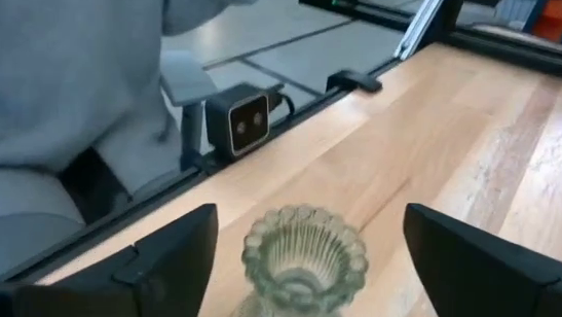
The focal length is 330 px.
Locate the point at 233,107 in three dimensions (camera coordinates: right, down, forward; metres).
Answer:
(-0.035, -0.037, 0.245)

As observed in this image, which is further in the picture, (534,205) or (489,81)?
(489,81)

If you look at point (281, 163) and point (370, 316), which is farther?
point (281, 163)

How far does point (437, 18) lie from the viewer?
1.696 feet

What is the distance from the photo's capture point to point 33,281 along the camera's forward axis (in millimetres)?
184

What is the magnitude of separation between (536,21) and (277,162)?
2.441 m

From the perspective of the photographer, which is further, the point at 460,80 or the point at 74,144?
the point at 74,144

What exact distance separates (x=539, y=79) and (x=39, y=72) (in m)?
0.680

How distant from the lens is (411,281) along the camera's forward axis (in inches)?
7.80

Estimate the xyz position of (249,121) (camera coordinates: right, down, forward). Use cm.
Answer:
(-2.5, -2.9, 26.4)

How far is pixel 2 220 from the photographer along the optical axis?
1.364 ft

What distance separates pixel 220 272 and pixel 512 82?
45.0 centimetres

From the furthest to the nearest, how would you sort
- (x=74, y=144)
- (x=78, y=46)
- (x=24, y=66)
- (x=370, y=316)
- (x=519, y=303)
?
1. (x=74, y=144)
2. (x=78, y=46)
3. (x=24, y=66)
4. (x=370, y=316)
5. (x=519, y=303)

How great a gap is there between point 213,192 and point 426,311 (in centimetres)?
15.7

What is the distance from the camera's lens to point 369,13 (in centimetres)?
60.0

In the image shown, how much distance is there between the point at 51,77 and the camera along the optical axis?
1.497 feet

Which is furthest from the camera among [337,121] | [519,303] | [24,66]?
[24,66]

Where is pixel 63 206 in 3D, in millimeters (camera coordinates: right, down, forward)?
(-314, 69, 471)

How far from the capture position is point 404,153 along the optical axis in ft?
0.981

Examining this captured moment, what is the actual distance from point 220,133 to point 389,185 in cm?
13.9

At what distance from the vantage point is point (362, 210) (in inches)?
9.50

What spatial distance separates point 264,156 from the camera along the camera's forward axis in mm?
283

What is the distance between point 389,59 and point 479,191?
26.9 centimetres
